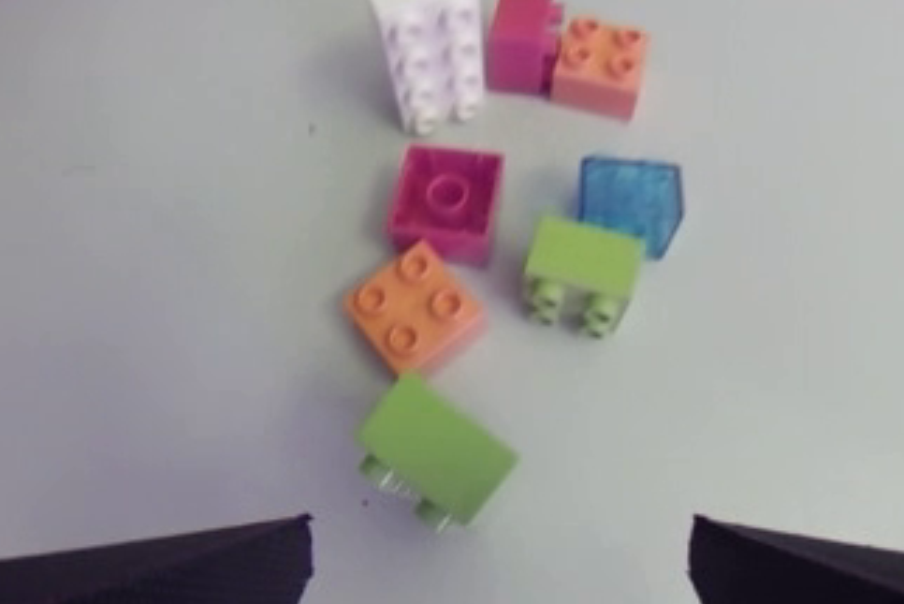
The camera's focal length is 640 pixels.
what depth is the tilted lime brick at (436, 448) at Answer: 0.132 metres
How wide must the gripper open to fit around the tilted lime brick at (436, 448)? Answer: 0.022 metres
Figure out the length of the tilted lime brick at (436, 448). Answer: 0.031 metres
